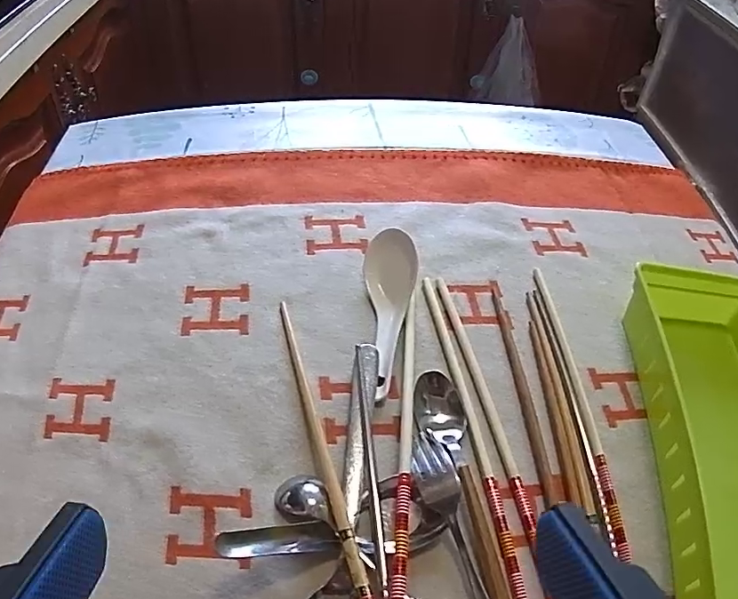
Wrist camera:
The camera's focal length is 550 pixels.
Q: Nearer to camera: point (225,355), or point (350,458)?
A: Point (350,458)
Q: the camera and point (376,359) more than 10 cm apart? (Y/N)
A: Y
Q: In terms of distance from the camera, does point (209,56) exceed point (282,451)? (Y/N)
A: Y
